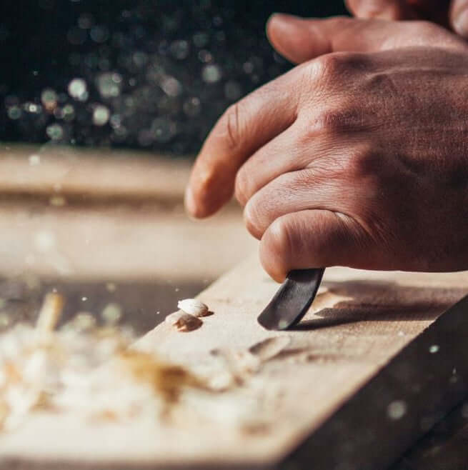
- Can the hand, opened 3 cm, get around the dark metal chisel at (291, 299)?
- Yep
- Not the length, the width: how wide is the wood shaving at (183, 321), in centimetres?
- Probably around 0.8 cm.
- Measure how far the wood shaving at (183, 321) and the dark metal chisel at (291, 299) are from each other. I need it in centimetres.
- About 4.9 cm, straight-line.
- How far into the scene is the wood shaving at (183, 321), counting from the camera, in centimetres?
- Depth: 48.0 cm.
